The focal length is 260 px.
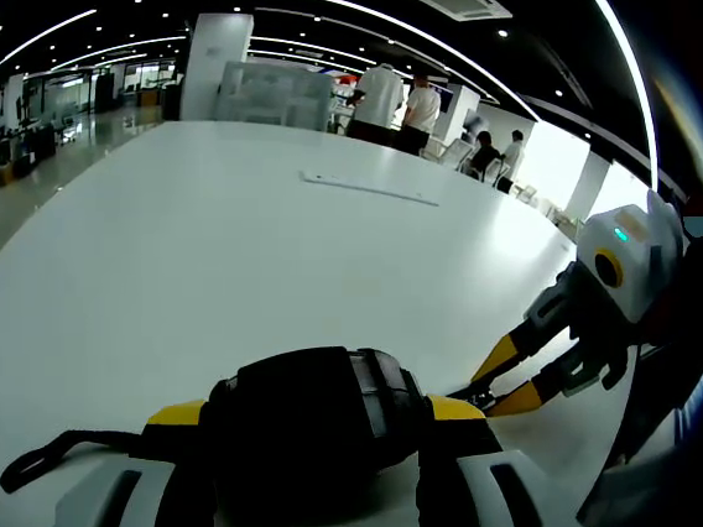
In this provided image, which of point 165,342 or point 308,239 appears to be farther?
point 308,239

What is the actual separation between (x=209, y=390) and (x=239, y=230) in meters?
0.177

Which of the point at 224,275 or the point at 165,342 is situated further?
the point at 224,275

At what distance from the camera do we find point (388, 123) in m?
2.505

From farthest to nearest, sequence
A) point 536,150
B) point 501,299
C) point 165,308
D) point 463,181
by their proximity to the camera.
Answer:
1. point 536,150
2. point 463,181
3. point 501,299
4. point 165,308

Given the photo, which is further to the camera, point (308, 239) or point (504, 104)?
point (504, 104)

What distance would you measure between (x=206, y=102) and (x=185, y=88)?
1.659ft

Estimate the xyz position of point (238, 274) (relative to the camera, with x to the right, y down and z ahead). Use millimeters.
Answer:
(-96, 9, 208)

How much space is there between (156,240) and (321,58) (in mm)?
7145

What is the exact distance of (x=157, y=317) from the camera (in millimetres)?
147

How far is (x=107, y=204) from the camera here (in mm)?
222

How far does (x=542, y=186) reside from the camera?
167.24 inches

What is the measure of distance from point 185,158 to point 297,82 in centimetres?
77.2

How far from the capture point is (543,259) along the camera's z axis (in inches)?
22.03

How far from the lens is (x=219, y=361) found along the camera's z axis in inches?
5.58

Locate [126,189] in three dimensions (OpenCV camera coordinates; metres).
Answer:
(-0.314, -0.110, 0.261)

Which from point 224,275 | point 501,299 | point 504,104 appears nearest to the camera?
point 224,275

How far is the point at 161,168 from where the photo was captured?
336 mm

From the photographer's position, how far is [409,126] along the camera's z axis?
2779 mm

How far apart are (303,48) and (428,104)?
4.640 metres

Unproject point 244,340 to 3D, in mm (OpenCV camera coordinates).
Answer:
(-71, 52, 161)

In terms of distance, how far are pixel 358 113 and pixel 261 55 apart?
195.42 inches

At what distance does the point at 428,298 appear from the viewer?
0.858 feet
